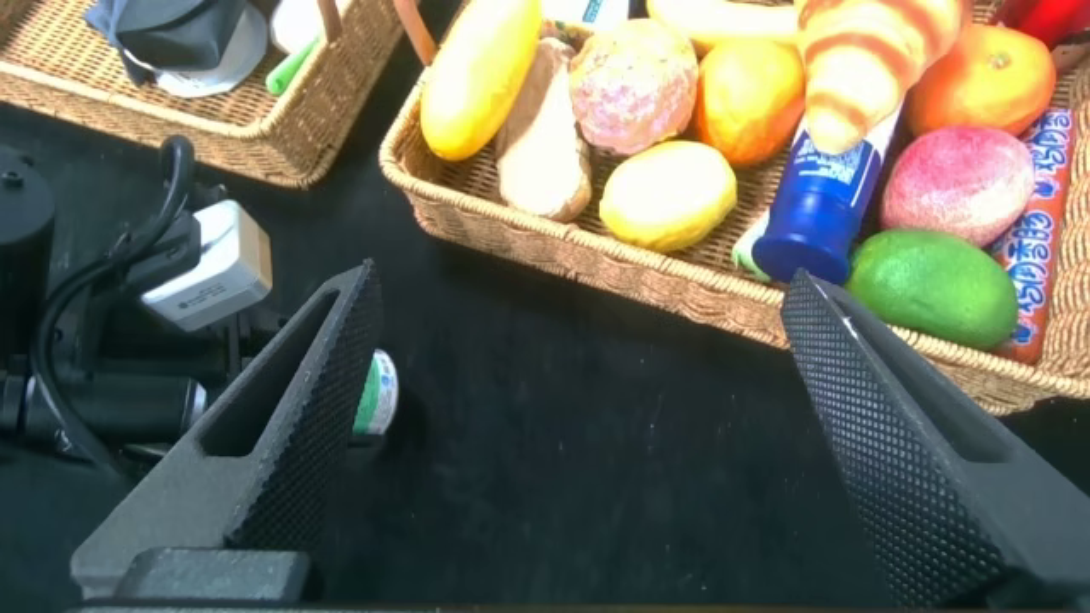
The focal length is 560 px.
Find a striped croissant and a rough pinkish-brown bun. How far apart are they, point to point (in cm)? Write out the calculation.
Striped croissant: pixel (872, 41), depth ≈ 27.2 cm
Rough pinkish-brown bun: pixel (634, 65), depth ≈ 29.5 cm
Gap across the image ≈ 11.5 cm
Depth gap = 29.5 - 27.2 = 2.3 cm
Total distance = sqrt(gap across the image^2 + depth gap^2) = sqrt(11.5^2 + 2.3^2) = 11.7 cm
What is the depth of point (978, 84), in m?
0.313
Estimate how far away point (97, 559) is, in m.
0.066
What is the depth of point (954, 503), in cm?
7.5
